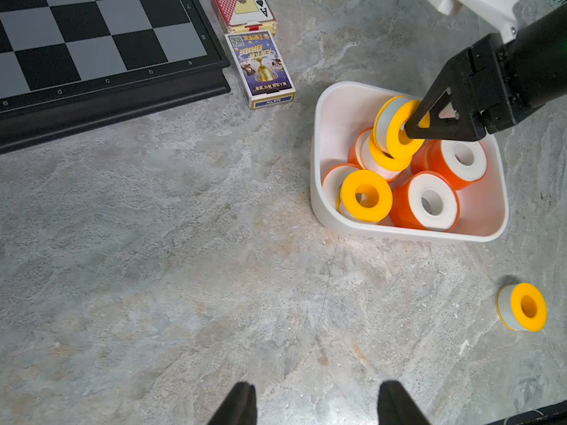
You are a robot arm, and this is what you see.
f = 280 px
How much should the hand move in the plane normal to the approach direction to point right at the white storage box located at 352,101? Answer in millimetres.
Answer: right 42 millimetres and up 67 millimetres
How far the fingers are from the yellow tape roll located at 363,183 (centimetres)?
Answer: about 25.3 centimetres
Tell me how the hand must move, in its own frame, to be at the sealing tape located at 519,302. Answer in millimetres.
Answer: right 263 millimetres, down 152 millimetres and forward 225 millimetres
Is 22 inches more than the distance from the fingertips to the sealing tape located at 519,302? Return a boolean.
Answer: true
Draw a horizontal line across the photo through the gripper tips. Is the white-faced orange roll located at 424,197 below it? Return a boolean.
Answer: false
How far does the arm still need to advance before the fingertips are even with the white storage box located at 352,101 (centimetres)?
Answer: about 31.1 centimetres
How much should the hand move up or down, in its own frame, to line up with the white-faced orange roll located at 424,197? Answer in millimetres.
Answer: down 32 millimetres
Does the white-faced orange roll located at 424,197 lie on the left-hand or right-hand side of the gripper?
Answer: right
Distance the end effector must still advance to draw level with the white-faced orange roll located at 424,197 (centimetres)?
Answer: about 26.3 centimetres
